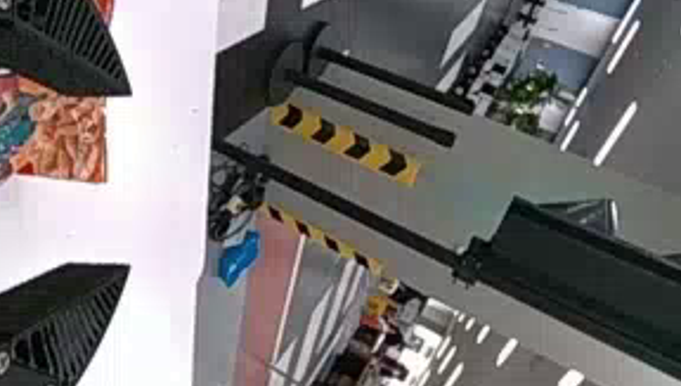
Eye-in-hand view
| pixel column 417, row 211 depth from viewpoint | 2.44 meters |
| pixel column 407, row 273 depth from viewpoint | 2.71 meters |
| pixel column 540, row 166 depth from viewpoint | 2.74 meters |
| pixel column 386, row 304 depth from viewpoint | 10.75 meters |
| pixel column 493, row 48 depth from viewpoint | 10.84 meters |
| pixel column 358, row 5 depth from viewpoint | 3.05 meters |
